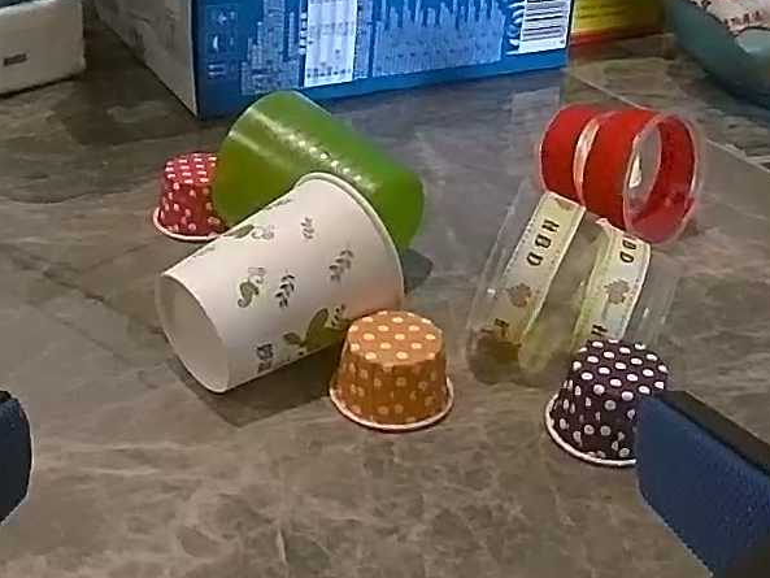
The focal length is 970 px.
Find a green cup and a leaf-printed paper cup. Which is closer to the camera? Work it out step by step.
Green cup: at (283, 140), depth ≈ 45.2 cm
Leaf-printed paper cup: at (291, 276), depth ≈ 36.8 cm
Depths: 36.8 < 45.2
Closer: leaf-printed paper cup
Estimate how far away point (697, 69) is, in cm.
77.2
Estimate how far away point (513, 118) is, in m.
0.651
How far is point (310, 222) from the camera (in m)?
0.381
